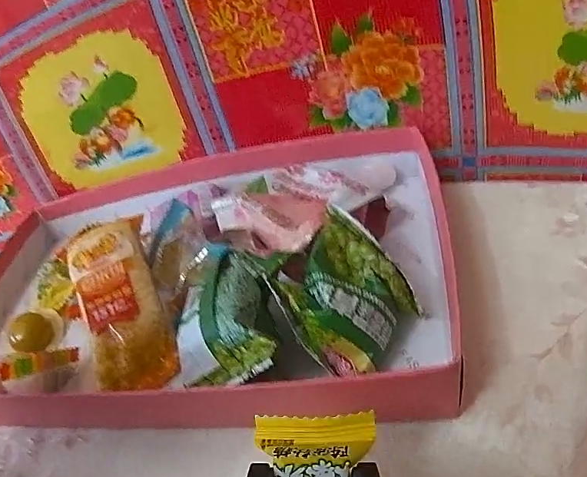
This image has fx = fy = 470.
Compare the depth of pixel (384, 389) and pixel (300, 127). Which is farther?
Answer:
pixel (300, 127)
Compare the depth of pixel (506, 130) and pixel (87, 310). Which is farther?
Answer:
pixel (506, 130)
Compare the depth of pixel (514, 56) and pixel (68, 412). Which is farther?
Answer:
pixel (514, 56)
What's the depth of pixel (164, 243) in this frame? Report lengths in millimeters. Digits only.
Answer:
230
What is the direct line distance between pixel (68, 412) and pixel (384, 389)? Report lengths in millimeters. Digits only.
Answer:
131
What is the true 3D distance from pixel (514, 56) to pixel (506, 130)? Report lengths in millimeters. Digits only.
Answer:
47
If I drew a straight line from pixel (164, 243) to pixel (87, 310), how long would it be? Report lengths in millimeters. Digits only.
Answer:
51
